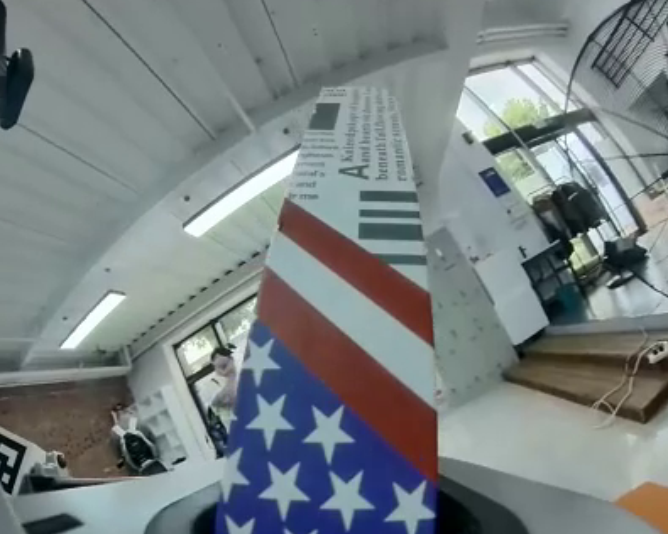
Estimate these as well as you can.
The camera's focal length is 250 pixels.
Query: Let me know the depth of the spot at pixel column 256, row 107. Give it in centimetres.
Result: 183.5 cm
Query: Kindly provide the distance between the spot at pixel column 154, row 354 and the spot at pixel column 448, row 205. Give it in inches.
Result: 203.5 in
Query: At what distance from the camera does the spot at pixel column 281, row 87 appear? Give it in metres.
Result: 1.792 m
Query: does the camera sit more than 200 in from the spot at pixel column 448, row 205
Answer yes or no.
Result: no
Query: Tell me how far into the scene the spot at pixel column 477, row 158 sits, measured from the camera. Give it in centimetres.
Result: 364.6 cm
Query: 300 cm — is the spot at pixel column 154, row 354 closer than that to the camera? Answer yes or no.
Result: no
